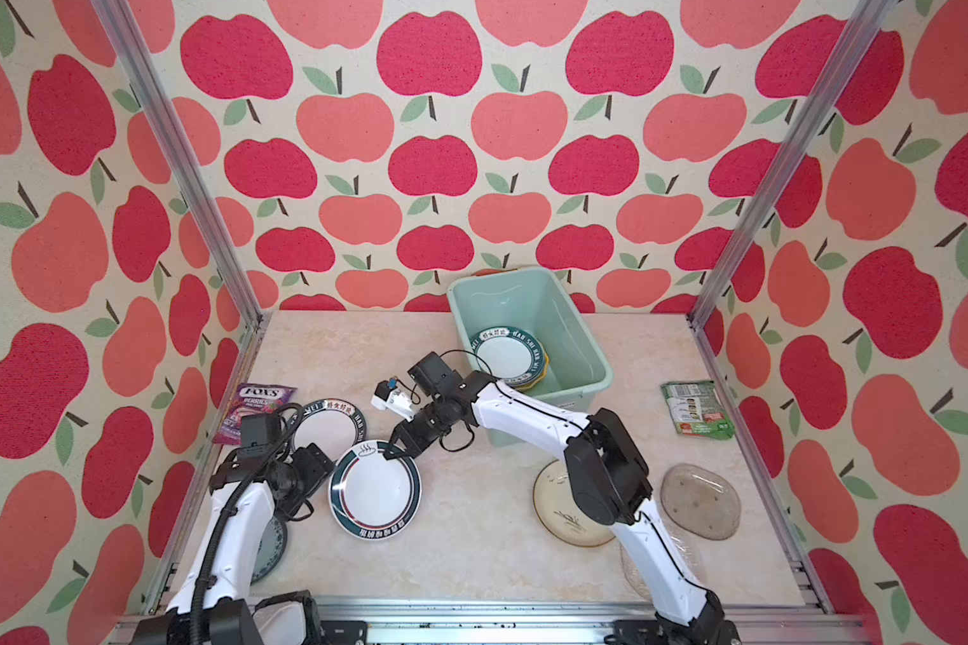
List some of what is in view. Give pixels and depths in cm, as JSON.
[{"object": "green snack packet", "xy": [696, 408], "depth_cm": 103.5}]
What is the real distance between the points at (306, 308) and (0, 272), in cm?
70.3
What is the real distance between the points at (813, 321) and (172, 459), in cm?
126.0
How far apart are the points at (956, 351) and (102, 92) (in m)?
1.304
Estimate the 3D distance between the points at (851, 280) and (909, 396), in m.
0.220
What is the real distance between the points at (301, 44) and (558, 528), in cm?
97.5
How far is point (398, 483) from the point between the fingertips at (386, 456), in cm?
5.7
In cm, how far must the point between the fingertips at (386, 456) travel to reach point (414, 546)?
17.2
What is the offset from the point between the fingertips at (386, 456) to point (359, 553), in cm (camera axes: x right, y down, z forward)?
-4.5, 17.0, -3.8
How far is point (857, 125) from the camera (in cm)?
78.1
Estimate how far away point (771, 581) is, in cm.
82.4
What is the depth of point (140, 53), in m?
0.784
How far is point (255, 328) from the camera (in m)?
1.251
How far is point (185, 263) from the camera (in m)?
0.983
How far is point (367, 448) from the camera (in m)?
0.895
